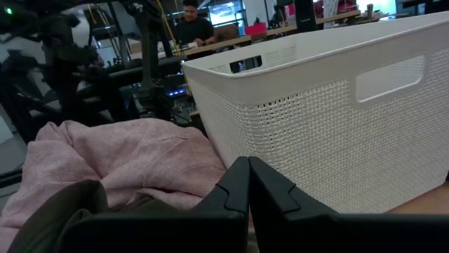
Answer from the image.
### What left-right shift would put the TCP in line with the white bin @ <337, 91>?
82 mm right

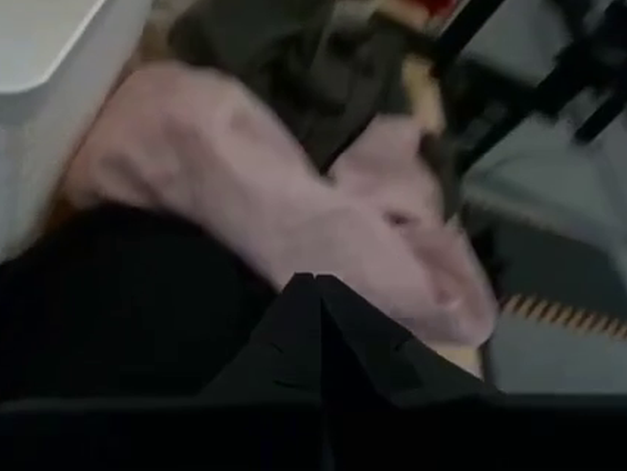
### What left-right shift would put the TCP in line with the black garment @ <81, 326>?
133 mm left

